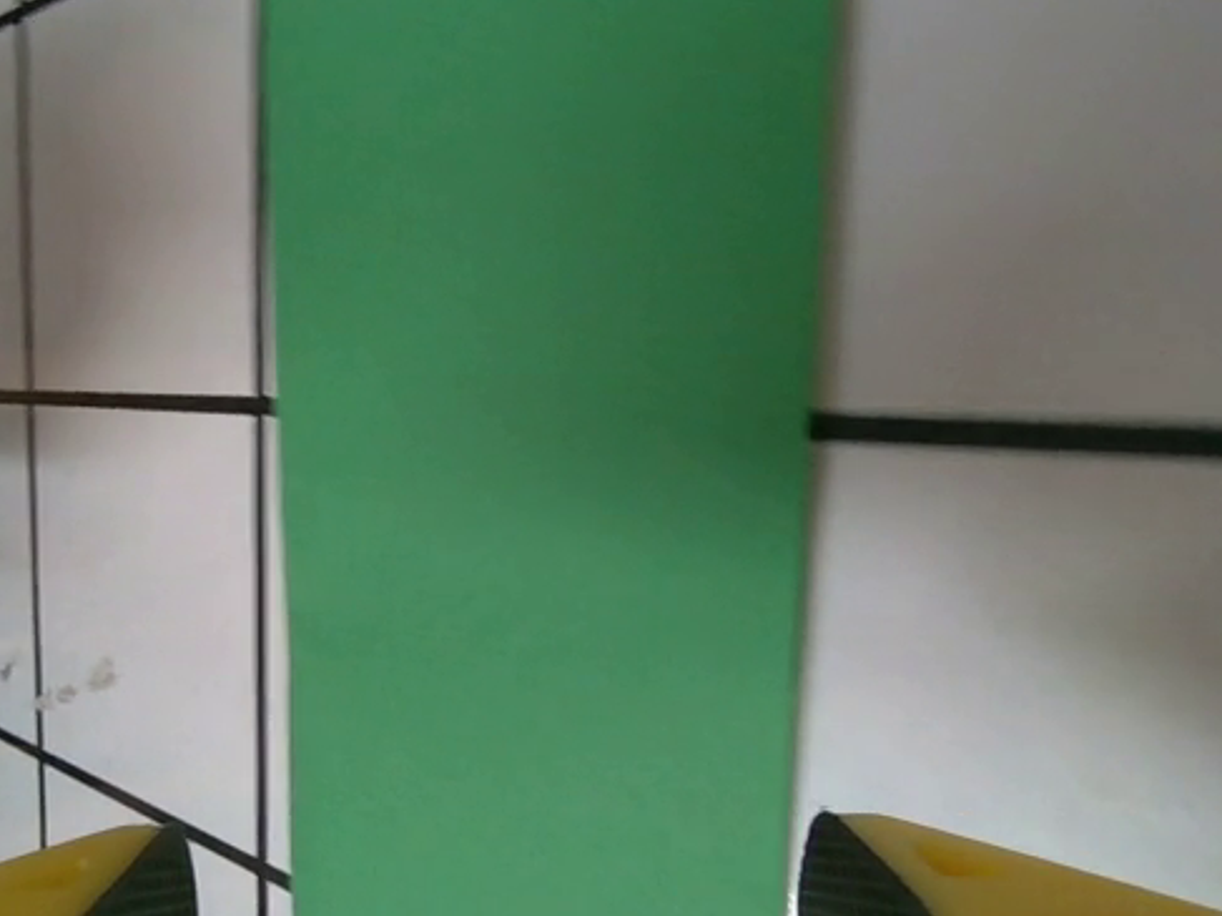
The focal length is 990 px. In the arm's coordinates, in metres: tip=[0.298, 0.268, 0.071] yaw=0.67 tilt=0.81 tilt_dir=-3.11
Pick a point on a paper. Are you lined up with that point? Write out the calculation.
Paper: pixel (540, 470)
Going straight down, the gripper lands at: (770, 741)
Offset right in the image: about -0.037 m
Offset up in the image: about 0.038 m
Image right, in the arm's axes = (cos(yaw), sin(yaw)) = (cos(0.67), sin(0.67)) = (0.784, 0.621)
Image up, in the arm's axes = (-sin(yaw), cos(yaw)) = (-0.621, 0.784)
Move = offset right * image right + offset up * image up = -0.037 * (0.784, 0.621) + 0.038 * (-0.621, 0.784) = (-0.053, 0.007) m
Goal = tip + move = (0.298, 0.268) + (-0.053, 0.007) = (0.245, 0.275) m
Distance to move = sqrt((-0.053)^2 + 0.007^2) = 0.053 m
Lined up (within 0.02 m)? 0.053 >= 0.02, so no
